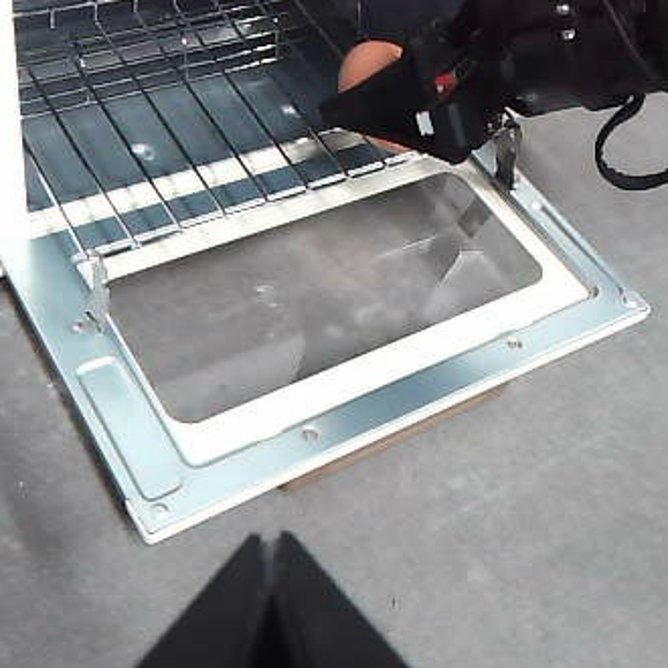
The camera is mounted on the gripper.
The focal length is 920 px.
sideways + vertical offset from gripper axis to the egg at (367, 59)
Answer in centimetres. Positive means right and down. [+4.7, -4.0]
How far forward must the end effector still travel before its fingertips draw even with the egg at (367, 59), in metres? 0.380
